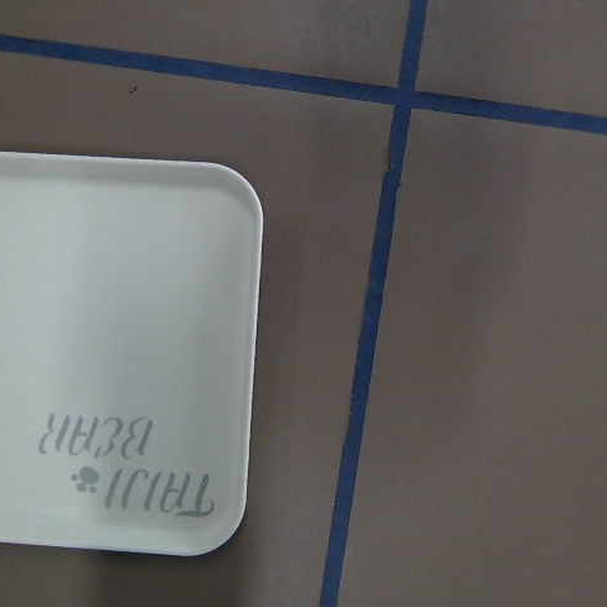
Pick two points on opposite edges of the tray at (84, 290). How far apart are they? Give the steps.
Physical span: about 22.7 cm
Edges: (64, 545), (85, 156)
Apparent span = sqrt((85 - 64)^2 + (545 - 156)^2) = 390 px
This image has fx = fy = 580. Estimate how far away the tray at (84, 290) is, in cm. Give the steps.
Distance = focal length * physical span / apparent span = 580 * 22.7 / 390 = 33.8 cm
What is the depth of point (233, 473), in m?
0.341
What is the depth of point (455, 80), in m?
0.345
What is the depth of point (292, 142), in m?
0.346
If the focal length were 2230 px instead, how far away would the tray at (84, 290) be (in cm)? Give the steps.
Distance = focal length * physical span / apparent span = 2230 * 22.7 / 390 = 129.8 cm
